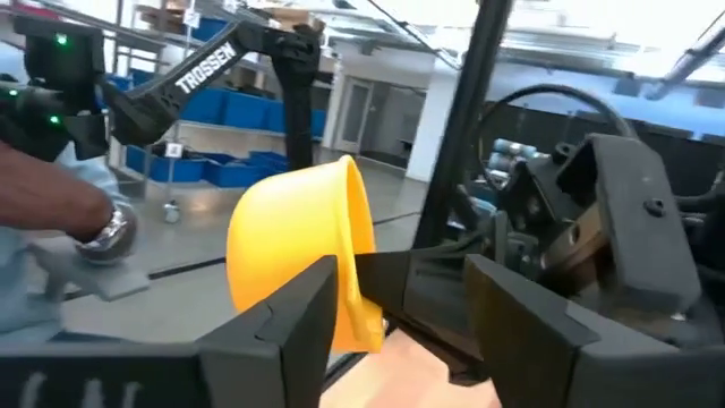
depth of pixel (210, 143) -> approx. 130.1 inches
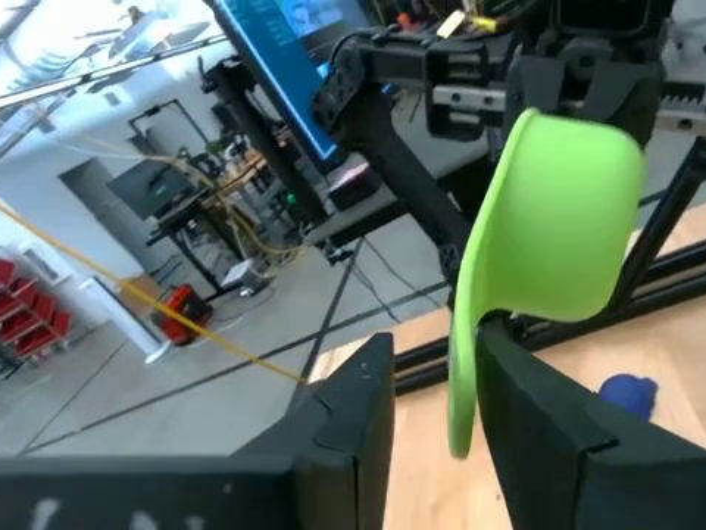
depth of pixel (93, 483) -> approx. 1.4 inches
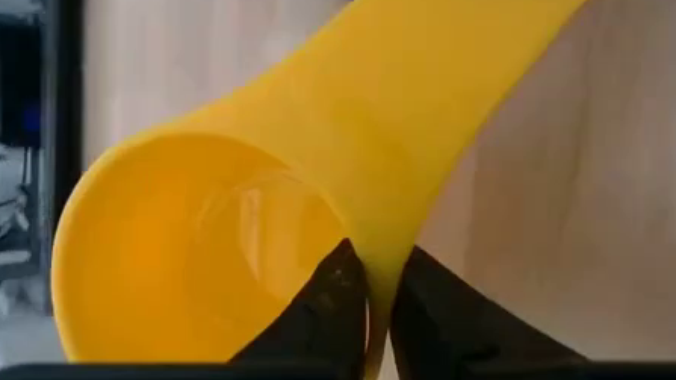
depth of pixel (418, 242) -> approx. 6.0 inches
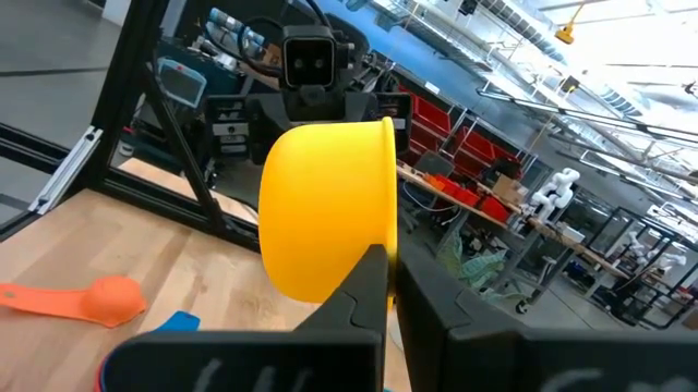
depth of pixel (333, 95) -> approx. 12.2 inches
